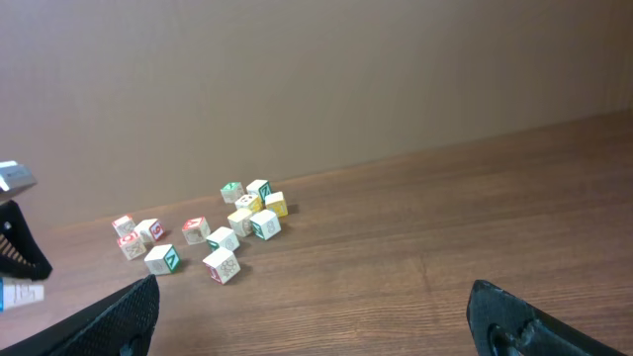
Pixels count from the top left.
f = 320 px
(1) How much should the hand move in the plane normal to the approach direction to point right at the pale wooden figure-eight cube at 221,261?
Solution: 11.6 cm to the left / 18.8 cm down
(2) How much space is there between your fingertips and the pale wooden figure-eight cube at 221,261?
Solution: About 33.0 cm
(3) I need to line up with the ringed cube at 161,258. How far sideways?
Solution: 20.9 cm to the left
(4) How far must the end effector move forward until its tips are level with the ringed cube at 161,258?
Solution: About 27.8 cm
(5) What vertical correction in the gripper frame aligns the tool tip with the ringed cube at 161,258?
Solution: 21.2 cm down
